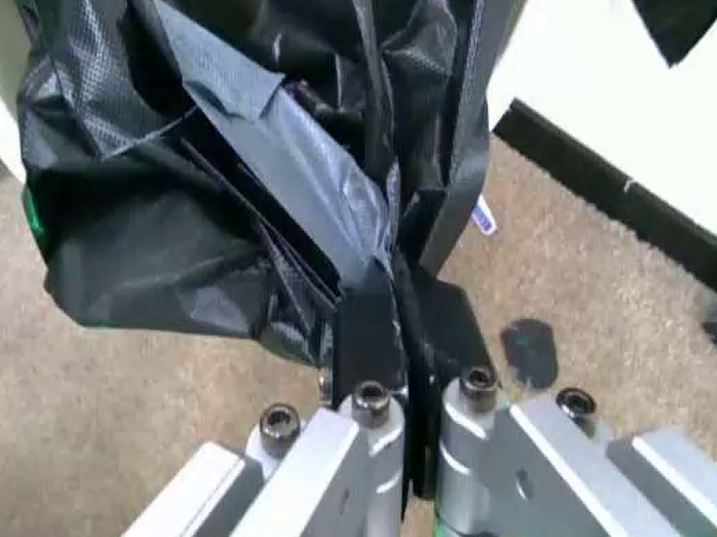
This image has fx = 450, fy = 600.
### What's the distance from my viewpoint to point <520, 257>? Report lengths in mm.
541

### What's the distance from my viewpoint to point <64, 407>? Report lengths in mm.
422

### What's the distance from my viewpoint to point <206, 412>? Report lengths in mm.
437

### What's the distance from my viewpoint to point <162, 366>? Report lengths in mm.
449

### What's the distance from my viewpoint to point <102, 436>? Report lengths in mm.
416

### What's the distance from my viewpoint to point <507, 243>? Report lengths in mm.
547

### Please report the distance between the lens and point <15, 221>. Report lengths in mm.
488

